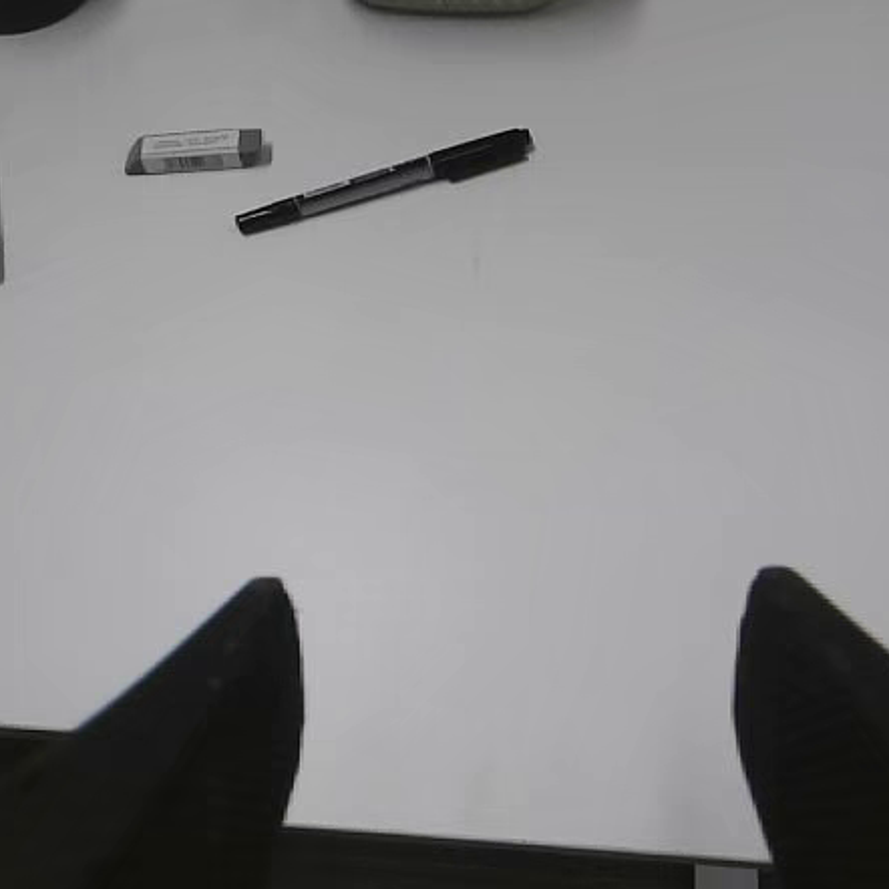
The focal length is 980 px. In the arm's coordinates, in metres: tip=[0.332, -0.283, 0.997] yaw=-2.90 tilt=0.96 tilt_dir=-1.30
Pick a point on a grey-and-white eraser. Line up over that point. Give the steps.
Grey-and-white eraser: at (236, 145)
Going straight down, the gripper lands at: (550, 881)
Offset right in the image ≈ -0.132 m
Offset up in the image ≈ 0.310 m
Image right, in the arm's axes = (cos(yaw), sin(yaw)) = (cos(-2.90), sin(-2.90)) = (-0.971, -0.239)
Image up, in the arm's axes = (-sin(yaw), cos(yaw)) = (0.239, -0.971)
Move = offset right * image right + offset up * image up = -0.132 * (-0.971, -0.239) + 0.310 * (0.239, -0.971) = (0.202, -0.269) m
Goal = tip + move = (0.332, -0.283) + (0.202, -0.269) = (0.534, -0.552) m
Length of the move = sqrt(0.202^2 + (-0.269)^2) = 0.336 m
Lined up before the move (within 0.02 m)? 0.336 >= 0.02, so no
